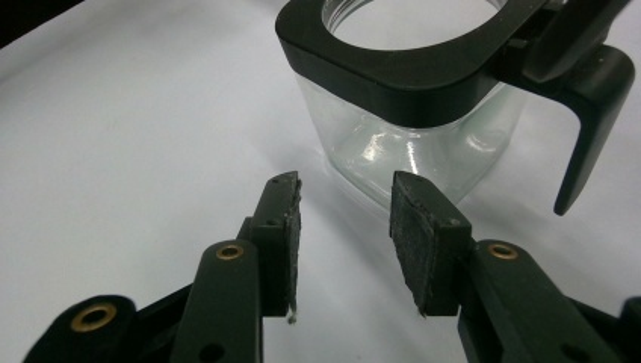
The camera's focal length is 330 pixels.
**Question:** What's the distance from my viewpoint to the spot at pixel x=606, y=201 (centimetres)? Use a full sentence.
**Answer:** Seen from the camera, the spot at pixel x=606, y=201 lies at a depth of 13.1 cm.

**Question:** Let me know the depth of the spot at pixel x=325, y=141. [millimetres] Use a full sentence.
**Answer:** The z-distance from the camera to the spot at pixel x=325, y=141 is 183 mm.

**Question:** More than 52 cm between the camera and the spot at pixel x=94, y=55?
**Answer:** no

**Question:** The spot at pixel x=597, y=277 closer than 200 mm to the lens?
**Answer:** yes

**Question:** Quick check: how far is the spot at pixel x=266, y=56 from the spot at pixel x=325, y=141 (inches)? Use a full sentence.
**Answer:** The Euclidean distance from the spot at pixel x=266, y=56 to the spot at pixel x=325, y=141 measures 4.0 in.

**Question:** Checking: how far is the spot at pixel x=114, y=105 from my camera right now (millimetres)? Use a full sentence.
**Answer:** The spot at pixel x=114, y=105 has a depth from the camera of 256 mm.

